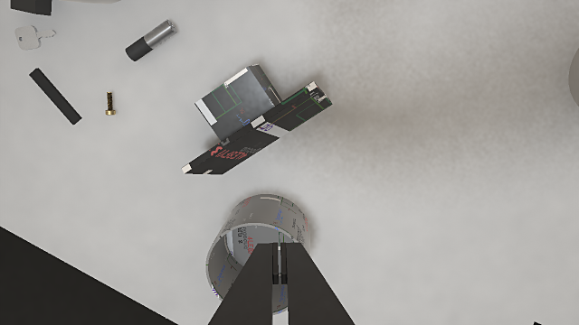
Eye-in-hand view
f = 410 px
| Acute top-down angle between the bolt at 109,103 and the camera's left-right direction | 86° |
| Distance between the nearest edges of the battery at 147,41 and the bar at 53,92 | 85 millimeters |
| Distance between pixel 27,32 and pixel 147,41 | 122 millimeters |
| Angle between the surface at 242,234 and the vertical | 90° |
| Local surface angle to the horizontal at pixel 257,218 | 89° |
